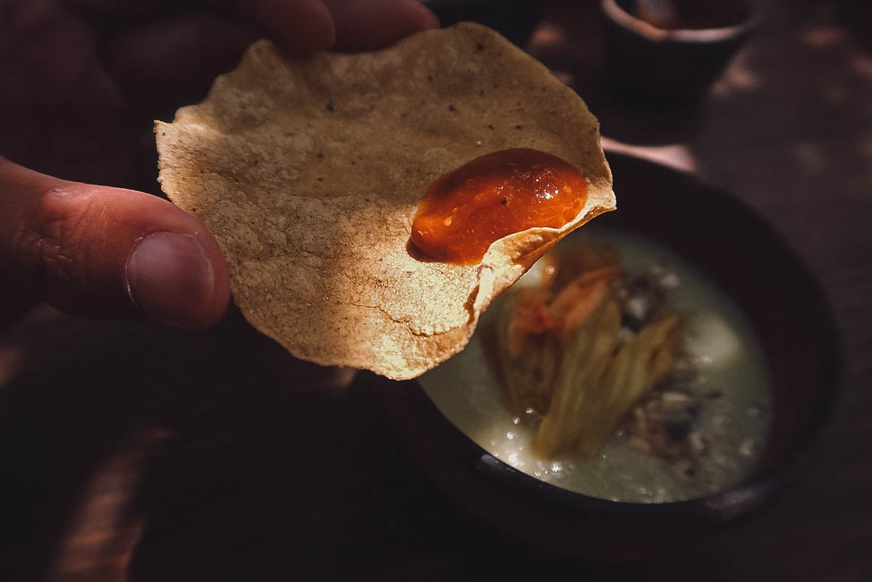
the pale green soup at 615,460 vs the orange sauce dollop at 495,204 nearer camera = The orange sauce dollop
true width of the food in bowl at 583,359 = 4.0 inches
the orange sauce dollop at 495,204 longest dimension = 1.6 inches
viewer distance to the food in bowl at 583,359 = 9.5 inches
